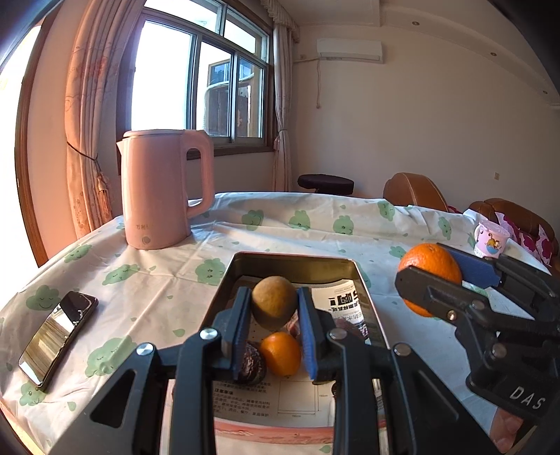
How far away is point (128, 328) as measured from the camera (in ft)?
0.594

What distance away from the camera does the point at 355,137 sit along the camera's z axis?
7.122 ft

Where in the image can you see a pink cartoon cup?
(489, 240)

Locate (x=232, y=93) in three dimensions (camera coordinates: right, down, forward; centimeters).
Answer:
(-36.3, -127.8, 154.0)

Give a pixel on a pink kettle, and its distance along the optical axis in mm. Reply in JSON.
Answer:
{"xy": [162, 189], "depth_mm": 329}

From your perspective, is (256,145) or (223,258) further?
(256,145)

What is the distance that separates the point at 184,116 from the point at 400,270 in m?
1.567

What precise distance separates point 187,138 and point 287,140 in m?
2.158

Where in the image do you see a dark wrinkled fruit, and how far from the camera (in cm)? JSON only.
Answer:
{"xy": [251, 364], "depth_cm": 14.1}

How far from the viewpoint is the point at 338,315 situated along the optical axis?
220mm

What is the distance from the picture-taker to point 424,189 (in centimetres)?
118.1

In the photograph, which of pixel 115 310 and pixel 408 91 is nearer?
pixel 115 310

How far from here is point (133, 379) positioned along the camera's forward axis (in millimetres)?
51

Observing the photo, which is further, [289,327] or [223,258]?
[223,258]

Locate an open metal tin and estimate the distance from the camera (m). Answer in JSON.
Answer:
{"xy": [297, 261], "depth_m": 0.262}

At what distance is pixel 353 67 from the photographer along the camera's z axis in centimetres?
179.7

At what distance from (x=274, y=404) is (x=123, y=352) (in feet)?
0.494

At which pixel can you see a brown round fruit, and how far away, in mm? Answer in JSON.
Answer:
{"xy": [273, 302], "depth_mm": 105}

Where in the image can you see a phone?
(57,341)

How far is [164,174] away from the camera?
0.322 m

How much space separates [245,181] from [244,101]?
85.6cm

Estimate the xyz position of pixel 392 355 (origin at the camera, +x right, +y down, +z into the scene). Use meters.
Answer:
(0.044, 0.043, 0.062)

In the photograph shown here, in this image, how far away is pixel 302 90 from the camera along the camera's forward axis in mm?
2154
